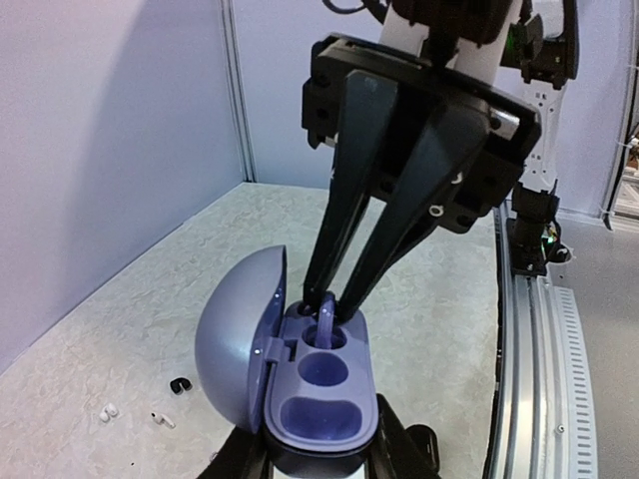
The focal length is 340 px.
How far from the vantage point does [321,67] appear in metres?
0.124

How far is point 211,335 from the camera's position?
0.228 ft

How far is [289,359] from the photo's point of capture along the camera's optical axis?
87 mm

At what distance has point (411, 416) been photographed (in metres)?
0.337

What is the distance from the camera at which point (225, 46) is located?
2.781 ft

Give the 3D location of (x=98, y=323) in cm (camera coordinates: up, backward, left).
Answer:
(-15.7, -49.7, 38.2)

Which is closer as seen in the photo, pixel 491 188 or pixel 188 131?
pixel 491 188

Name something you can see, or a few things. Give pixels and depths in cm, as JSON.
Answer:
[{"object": "purple earbud", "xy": [327, 323], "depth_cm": 9.6}]

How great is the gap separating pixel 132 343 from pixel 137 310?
0.081m

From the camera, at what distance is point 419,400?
0.353m

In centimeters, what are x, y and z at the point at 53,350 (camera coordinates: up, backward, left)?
(-19.9, -43.6, 44.9)

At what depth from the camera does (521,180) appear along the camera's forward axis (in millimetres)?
489

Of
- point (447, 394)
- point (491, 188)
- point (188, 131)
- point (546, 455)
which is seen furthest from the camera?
point (188, 131)

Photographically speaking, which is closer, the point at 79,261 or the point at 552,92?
the point at 552,92

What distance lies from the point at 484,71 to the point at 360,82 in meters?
0.053

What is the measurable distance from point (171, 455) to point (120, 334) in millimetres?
246

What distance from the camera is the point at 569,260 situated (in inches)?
21.08

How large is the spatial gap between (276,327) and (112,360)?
47.6cm
